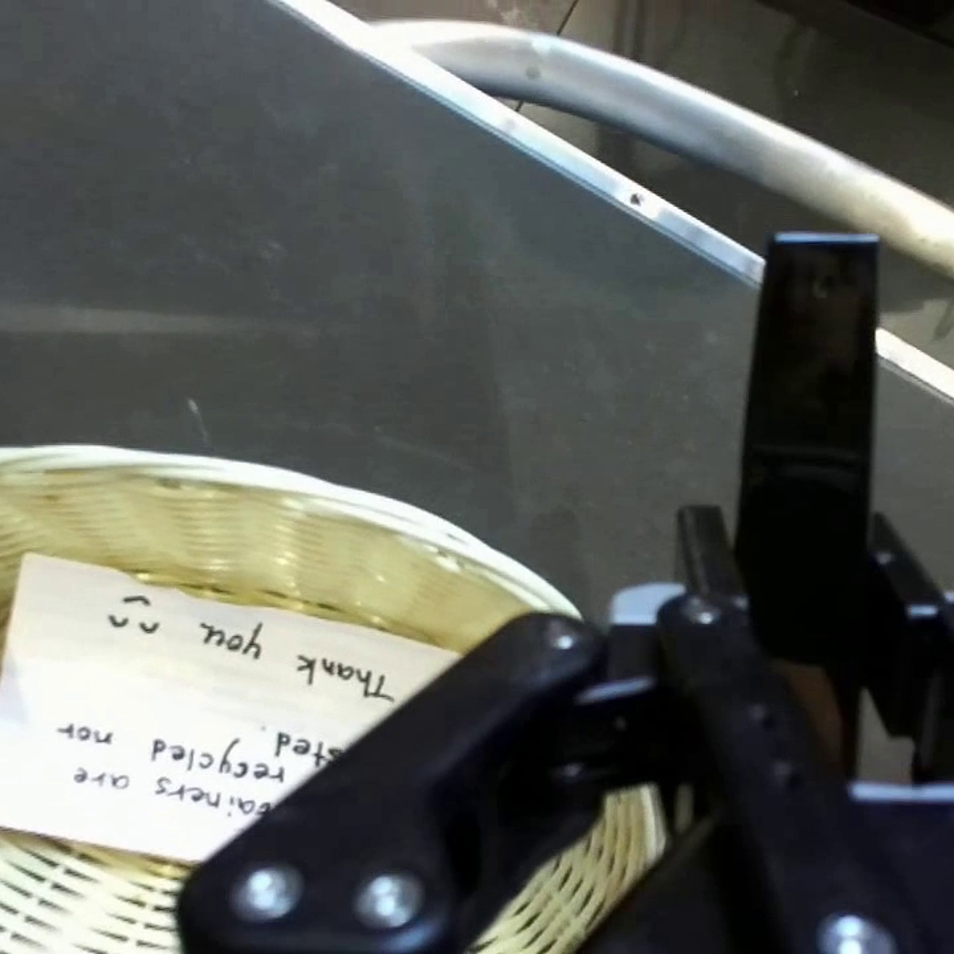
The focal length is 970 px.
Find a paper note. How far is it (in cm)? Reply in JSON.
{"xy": [182, 700], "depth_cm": 27.1}
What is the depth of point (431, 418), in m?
0.277
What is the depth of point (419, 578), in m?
0.248
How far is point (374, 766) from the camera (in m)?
0.096
